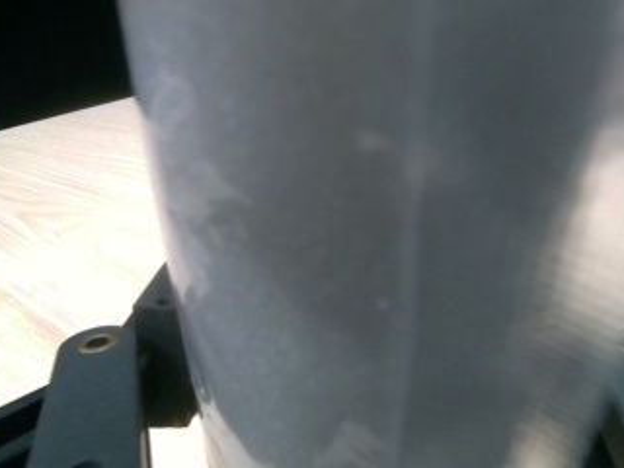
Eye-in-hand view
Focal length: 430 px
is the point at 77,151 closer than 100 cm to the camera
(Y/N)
Y
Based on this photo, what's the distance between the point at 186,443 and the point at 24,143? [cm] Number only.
46.8
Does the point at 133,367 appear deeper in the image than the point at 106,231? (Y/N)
N
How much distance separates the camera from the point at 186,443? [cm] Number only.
14.6
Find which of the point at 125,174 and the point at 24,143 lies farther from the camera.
point at 24,143
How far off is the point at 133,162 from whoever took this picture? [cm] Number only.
39.3
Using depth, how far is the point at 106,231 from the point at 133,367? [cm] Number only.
24.8
